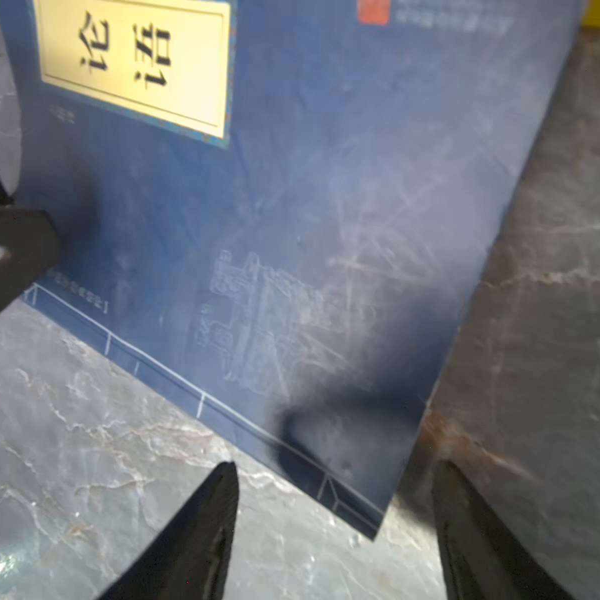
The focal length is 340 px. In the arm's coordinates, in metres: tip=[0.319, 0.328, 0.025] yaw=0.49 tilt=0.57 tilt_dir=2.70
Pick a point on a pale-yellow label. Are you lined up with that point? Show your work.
Pale-yellow label: at (137, 55)
Spot straight below the gripper: (337, 477)
Error right in the picture ≈ -0.063 m
Error up in the picture ≈ 0.118 m
Picture right, in the arm's axes = (cos(yaw), sin(yaw)) = (cos(0.49), sin(0.49)) = (0.882, 0.471)
Picture up, in the arm's axes = (-sin(yaw), cos(yaw)) = (-0.471, 0.882)
Move = error right × picture right + error up × picture up = -0.063 × (0.882, 0.471) + 0.118 × (-0.471, 0.882) = (-0.111, 0.074) m
New position = tip + move = (0.319, 0.328) + (-0.111, 0.074) = (0.208, 0.402) m
Distance to move = √((-0.111)² + 0.074²) = 0.133 m
Lined up (within 0.02 m)? 0.133 ≥ 0.02, so no
